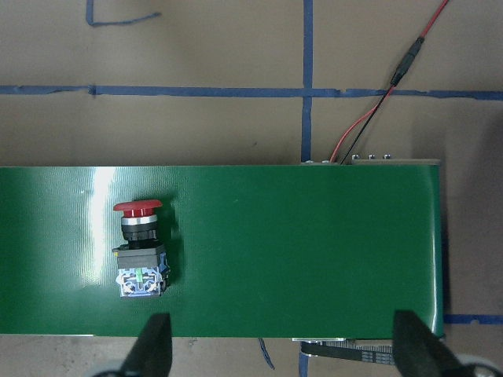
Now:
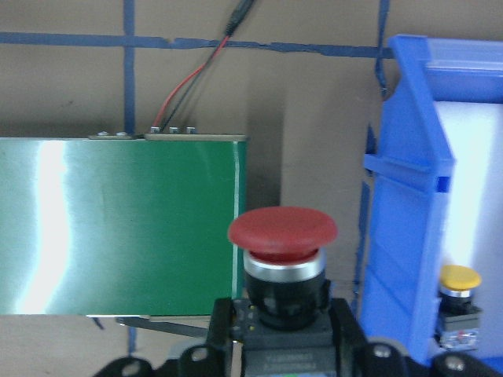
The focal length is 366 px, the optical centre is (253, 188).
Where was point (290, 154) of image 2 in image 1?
[453, 187]
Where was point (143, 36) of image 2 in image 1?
[319, 88]
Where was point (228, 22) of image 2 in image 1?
[393, 74]
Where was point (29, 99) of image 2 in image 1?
[218, 142]
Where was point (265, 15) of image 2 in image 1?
[424, 68]
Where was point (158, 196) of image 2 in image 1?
[361, 217]
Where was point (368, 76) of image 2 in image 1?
out of view
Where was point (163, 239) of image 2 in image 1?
[365, 260]
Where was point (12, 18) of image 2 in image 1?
[210, 76]
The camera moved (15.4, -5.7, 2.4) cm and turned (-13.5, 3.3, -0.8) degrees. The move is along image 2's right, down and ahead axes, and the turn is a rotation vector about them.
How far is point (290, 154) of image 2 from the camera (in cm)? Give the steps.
Same point in image 1: (453, 187)
Lens distortion: small
With the camera's turn undone = (453, 187) rotated by (13.5, -3.3, 0.8) degrees = (432, 103)
Shift in x = 432 - 290 = 142 px
Pixels from centre = 432 - 253 = 179 px
Depth = (focal length * move right - pixels from centre * move ahead) / shift = (366 * 15.4 - 179 * 2.4) / 142 = (5636.4 - 429.6) / 142 = 5206.8 / 142 = 36.7 cm
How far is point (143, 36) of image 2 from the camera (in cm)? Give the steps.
Same point in image 1: (319, 88)
Lens distortion: small
With the camera's turn undone = (319, 88) rotated by (13.5, -3.3, 0.8) degrees = (305, -11)
Shift in x = 305 - 143 = 162 px
Pixels from centre = 305 - 253 = 52 px
Depth = (focal length * move right - pixels from centre * move ahead) / shift = (366 * 15.4 - 52 * 2.4) / 162 = (5636.4 - 124.8) / 162 = 5511.6 / 162 = 34.0 cm
